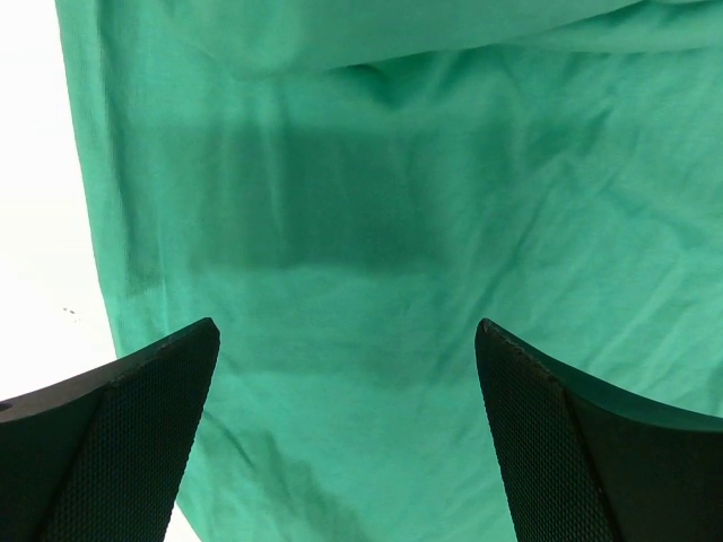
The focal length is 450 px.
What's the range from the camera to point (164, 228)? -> About 16 centimeters from the camera.
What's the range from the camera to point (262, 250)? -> About 17 centimeters from the camera.
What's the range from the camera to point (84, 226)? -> About 16 centimeters from the camera.
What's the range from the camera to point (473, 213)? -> About 16 centimeters from the camera.
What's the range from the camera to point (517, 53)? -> About 14 centimeters from the camera.
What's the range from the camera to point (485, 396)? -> About 13 centimeters from the camera.
